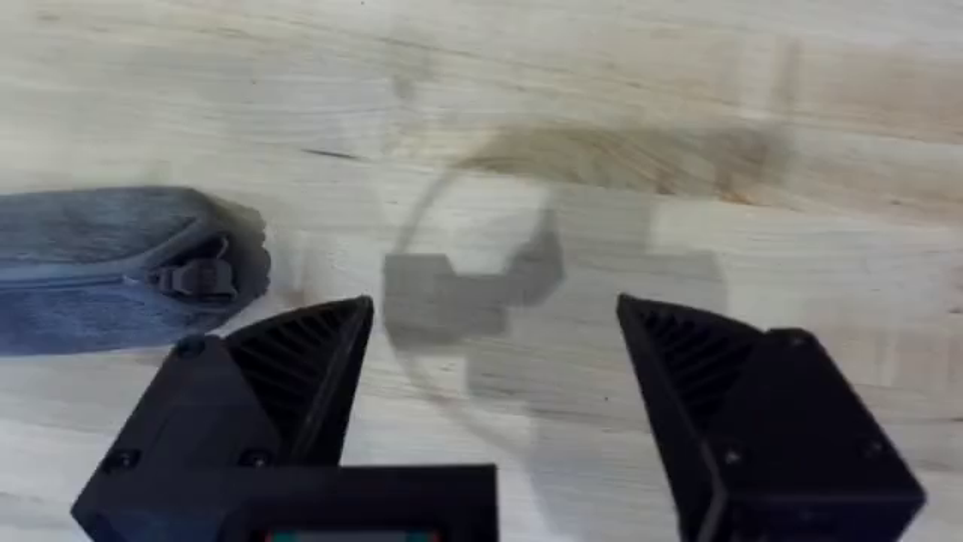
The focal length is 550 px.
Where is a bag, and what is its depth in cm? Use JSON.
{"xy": [136, 265], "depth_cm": 26.2}
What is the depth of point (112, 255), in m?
0.261
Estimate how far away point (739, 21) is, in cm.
29.6
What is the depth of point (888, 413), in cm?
31.3
